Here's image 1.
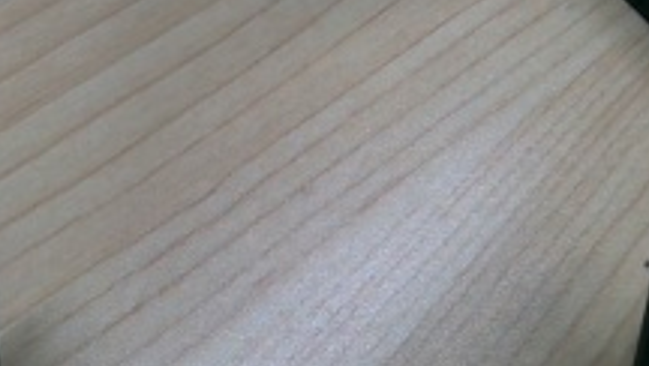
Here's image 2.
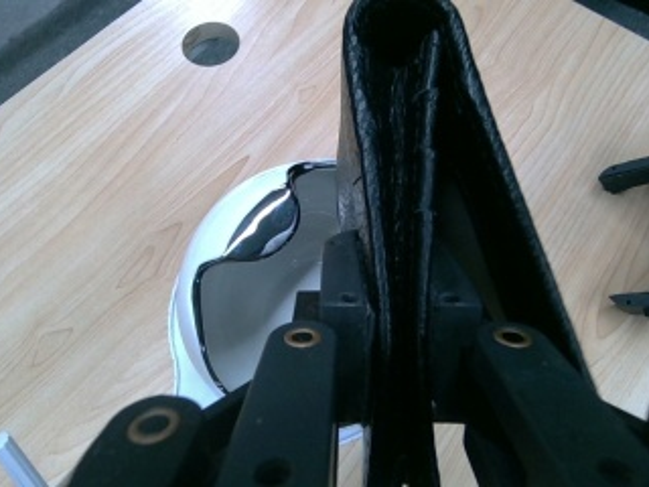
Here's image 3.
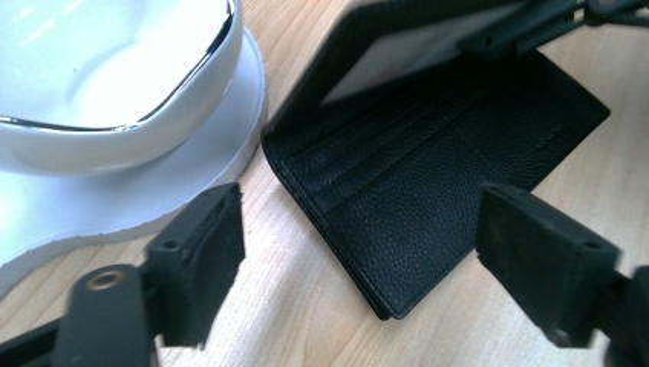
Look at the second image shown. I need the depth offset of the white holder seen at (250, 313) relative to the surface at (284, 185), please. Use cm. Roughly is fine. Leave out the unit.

7

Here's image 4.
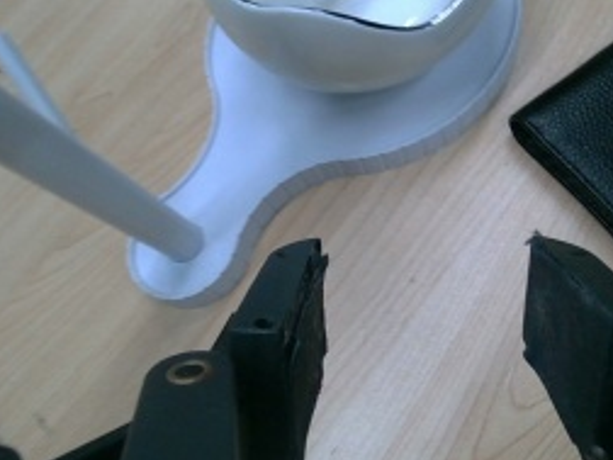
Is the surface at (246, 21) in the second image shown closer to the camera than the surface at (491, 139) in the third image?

no

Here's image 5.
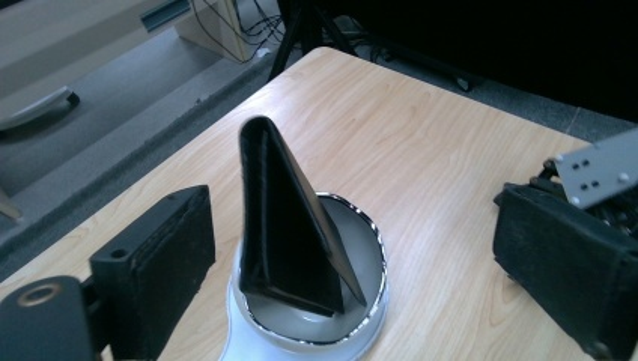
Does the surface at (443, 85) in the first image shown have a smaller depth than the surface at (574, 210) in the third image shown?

yes

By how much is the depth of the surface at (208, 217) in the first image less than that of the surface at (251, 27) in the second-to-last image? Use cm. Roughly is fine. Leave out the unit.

10

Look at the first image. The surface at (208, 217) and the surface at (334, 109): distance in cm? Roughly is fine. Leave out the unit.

3

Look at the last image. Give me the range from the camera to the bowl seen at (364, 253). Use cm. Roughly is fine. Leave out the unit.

31

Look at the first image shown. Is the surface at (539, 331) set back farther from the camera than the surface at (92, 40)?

no

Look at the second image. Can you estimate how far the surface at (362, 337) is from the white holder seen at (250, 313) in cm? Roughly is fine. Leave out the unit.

19

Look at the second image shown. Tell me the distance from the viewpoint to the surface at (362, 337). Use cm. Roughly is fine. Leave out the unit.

8

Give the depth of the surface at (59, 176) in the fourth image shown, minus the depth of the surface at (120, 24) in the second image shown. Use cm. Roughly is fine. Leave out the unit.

-20

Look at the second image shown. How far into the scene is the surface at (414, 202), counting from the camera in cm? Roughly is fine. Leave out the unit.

9

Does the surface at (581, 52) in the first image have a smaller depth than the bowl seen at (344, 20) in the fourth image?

yes

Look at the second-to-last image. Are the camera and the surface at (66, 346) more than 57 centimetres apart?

no

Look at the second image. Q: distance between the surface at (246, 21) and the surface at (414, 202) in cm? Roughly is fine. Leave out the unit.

37

